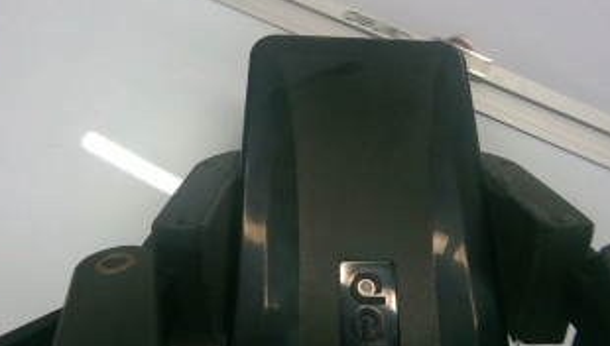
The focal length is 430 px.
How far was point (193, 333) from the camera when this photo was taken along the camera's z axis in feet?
0.237

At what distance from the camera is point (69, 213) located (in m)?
0.113

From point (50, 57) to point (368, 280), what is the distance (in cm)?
12.0

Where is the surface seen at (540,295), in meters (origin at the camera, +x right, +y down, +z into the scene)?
(0.040, 0.021, 0.070)

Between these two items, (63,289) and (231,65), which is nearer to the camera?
(63,289)

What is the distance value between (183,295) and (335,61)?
58 millimetres

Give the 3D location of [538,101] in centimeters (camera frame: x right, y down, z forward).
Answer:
(7.1, -2.2, 12.7)

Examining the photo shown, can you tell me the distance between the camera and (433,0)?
15.7cm

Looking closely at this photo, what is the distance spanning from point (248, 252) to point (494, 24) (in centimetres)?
12.9

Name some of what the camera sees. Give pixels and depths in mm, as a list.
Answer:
- black eraser (359, 168): 83 mm

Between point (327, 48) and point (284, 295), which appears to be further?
point (327, 48)

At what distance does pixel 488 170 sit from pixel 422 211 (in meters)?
0.020

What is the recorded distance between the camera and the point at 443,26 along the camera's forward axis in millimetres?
152

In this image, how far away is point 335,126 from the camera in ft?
0.288

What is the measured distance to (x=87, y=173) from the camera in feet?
0.386

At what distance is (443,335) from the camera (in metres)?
0.069

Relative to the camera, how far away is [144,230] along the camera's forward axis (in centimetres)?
11.1
